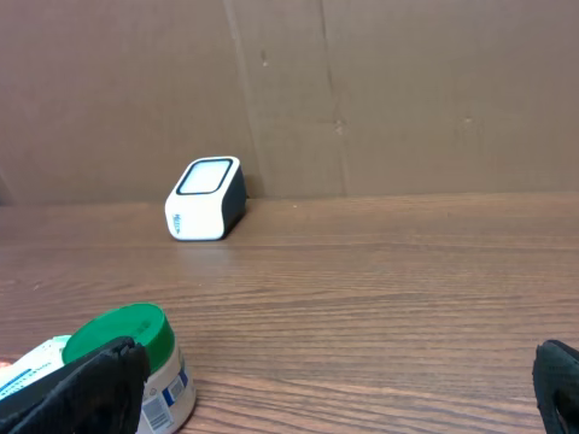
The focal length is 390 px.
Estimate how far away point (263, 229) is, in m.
0.58
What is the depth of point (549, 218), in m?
0.51
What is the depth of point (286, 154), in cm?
65.1
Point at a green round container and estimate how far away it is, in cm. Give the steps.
Position in the image: (138, 320)
Endpoints: (78, 329), (174, 342)
Size in the image = √((174 − 78)² + (342 − 329)²) = 97 px
Actual size ≈ 7.0 cm
Depth = focal length × actual size ÷ size in the image = 390 × 7.0 ÷ 97 = 28.1 cm
